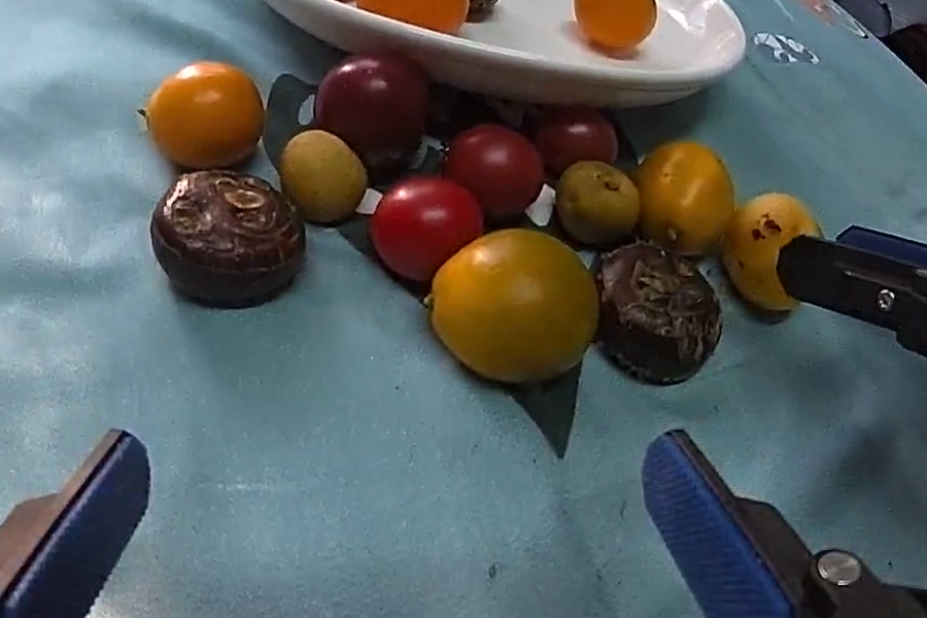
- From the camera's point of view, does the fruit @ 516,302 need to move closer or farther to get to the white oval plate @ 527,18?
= farther
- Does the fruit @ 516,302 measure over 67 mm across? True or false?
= False.
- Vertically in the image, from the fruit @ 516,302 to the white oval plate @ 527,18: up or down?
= up
